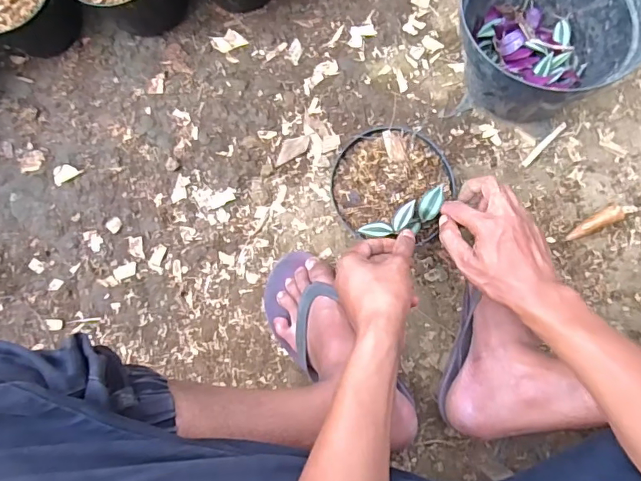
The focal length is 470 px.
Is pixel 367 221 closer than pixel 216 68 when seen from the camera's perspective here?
Yes

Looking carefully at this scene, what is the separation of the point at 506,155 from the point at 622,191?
16.0 cm

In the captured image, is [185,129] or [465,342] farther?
[185,129]

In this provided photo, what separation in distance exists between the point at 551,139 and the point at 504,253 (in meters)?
0.272

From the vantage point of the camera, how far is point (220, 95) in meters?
0.686

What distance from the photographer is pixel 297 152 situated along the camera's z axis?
2.195ft

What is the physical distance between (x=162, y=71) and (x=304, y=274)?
1.232 feet

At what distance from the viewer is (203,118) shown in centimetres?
68.6

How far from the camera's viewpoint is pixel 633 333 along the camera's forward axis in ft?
2.032

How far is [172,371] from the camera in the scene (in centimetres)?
66.4

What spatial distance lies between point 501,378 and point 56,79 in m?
0.735

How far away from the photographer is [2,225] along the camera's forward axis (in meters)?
0.693

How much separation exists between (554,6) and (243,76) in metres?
0.445

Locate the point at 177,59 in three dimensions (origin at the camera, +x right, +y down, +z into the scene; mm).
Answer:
(-215, -273, 699)

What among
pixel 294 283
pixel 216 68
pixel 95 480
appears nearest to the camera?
pixel 95 480

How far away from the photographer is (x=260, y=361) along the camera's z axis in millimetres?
650

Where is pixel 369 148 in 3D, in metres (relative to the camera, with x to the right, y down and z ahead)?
(0.061, -0.114, 0.573)

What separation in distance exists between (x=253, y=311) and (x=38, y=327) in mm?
306

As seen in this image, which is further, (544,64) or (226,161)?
(226,161)

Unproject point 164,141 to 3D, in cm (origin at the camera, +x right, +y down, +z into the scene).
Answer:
(-22.8, -14.5, 68.8)

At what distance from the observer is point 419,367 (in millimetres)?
632

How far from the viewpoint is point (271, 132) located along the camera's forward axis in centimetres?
68.3

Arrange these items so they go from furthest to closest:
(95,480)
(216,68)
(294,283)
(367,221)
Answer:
(216,68) → (294,283) → (367,221) → (95,480)
